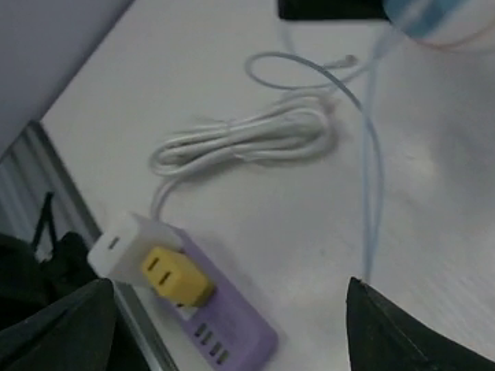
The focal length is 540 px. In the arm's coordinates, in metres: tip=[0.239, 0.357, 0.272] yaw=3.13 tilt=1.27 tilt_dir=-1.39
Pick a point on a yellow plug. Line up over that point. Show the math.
Yellow plug: at (176, 278)
Spot straight below the gripper: (454, 365)
Error right in the picture ≈ -0.175 m
Error up in the picture ≈ 0.066 m
Picture right, in the arm's axes = (cos(yaw), sin(yaw)) = (cos(3.13), sin(3.13)) = (-1.000, 0.012)
Picture up, in the arm's axes = (-sin(yaw), cos(yaw)) = (-0.012, -1.000)
Move = error right × picture right + error up × picture up = -0.175 × (-1.000, 0.012) + 0.066 × (-0.012, -1.000) = (0.174, -0.068) m
Goal = tip + move = (0.239, 0.357) + (0.174, -0.068) = (0.413, 0.289) m
Length of the move = √(0.174² + (-0.068)²) = 0.187 m
Lined up before the move (within 0.02 m)? 0.187 ≥ 0.02, so no
